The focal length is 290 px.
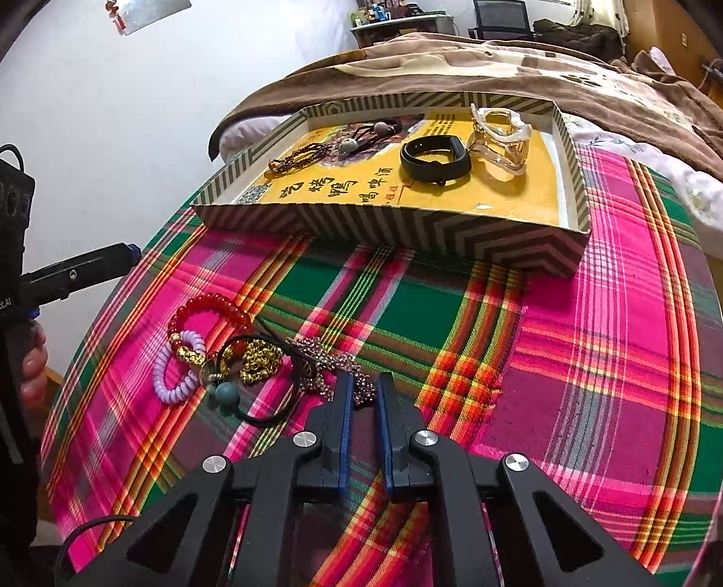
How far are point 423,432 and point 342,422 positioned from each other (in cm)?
2.5

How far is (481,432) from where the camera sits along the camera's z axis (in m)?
0.104

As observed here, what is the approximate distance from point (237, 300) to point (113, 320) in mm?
200

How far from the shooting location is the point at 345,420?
89 millimetres

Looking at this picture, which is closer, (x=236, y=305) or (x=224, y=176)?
(x=236, y=305)

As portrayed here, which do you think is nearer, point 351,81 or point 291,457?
point 291,457

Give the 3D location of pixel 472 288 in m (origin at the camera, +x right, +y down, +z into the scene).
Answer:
(0.059, -0.003, 0.147)

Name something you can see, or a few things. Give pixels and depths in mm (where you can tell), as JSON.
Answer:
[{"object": "red bead bracelet", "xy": [207, 308]}, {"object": "black band", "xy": [435, 158]}, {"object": "purple coil tie", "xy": [178, 370]}, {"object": "striped box lid tray", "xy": [392, 227], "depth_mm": 164}, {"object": "gold bracelet", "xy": [259, 360]}]

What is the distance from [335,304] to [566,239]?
0.423 ft

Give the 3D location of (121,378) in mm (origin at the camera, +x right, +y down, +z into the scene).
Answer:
(-208, 70, 182)

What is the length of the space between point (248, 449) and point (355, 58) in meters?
1.097

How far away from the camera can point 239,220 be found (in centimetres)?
23.2

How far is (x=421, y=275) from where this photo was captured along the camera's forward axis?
0.162 metres

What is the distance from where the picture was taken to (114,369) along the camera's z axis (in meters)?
0.192

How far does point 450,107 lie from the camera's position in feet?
0.912

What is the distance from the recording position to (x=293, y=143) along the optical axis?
0.354 meters

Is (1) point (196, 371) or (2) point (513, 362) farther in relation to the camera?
(1) point (196, 371)

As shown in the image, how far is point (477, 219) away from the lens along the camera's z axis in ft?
0.431
